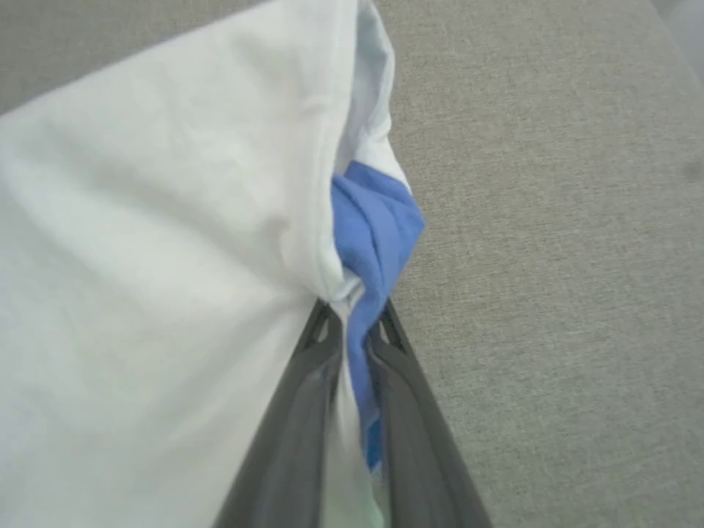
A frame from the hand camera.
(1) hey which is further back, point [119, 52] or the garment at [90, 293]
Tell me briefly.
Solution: Of the pair point [119, 52] and the garment at [90, 293], the one farther out is point [119, 52].
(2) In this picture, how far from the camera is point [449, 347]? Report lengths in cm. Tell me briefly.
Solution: Relative to the camera, point [449, 347] sits at a depth of 14.7 cm.
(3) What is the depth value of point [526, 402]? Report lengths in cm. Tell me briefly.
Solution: Point [526, 402] has a depth from the camera of 14.4 cm.
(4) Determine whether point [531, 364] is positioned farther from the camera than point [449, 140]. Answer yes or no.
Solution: no
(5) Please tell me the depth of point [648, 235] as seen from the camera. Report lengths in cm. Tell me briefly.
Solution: The z-distance from the camera to point [648, 235] is 16.4 cm.
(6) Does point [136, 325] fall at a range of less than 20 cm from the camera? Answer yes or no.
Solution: yes
